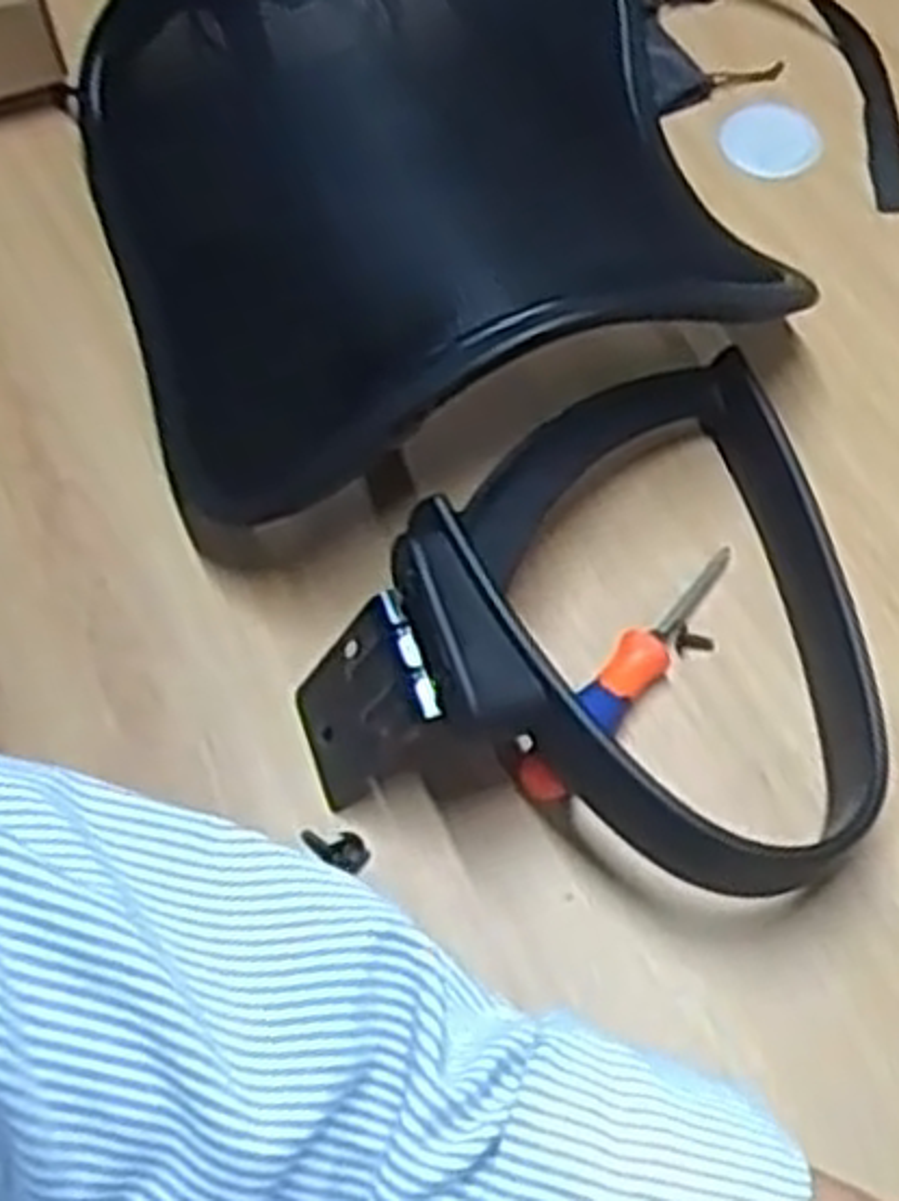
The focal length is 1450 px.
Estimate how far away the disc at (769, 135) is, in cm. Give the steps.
Edges: (718, 142), (822, 142)
Real size ~ 7.1 cm
Apparent size = 822 - 718 = 104 px
Distance from the camera = focal length * real size / apparent size = 1450 * 7.1 / 104 = 99.0 cm
